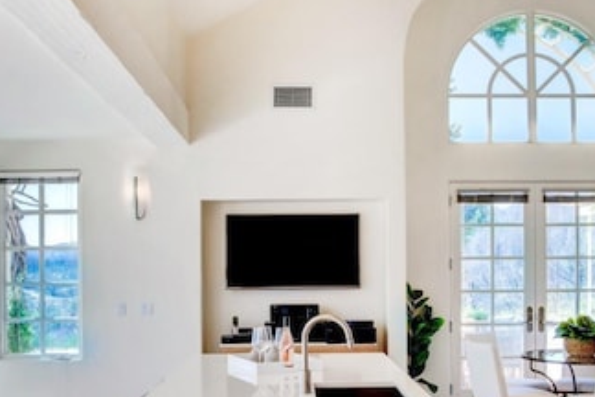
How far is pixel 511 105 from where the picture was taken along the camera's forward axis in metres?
6.75

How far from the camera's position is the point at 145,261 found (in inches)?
224

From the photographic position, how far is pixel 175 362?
219 inches

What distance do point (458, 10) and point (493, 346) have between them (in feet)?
11.1

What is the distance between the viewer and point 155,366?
18.4 ft

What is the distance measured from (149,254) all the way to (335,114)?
1.95 meters

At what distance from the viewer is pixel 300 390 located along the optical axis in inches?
112

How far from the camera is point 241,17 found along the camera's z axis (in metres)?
5.73

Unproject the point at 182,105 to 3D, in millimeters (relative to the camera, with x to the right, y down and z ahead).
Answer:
(-904, -715, 5348)

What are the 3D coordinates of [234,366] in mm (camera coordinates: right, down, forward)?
(-324, 859, 3345)

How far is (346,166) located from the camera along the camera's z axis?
18.3 ft

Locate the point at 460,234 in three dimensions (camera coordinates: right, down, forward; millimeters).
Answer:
(1567, 359, 6550)

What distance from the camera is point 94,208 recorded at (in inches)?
229

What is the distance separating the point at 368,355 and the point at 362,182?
6.50ft

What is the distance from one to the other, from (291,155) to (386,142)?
2.59ft

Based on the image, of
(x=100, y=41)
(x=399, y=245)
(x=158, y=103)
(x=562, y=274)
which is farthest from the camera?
(x=562, y=274)

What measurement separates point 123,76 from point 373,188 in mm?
2639

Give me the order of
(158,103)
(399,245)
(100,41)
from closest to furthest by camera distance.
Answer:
1. (100,41)
2. (158,103)
3. (399,245)

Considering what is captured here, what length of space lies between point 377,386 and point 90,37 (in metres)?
1.96

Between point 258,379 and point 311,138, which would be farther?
point 311,138

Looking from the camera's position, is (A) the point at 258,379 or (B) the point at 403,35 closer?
(A) the point at 258,379

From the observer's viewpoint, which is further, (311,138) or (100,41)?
(311,138)

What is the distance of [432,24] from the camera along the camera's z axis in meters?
6.67
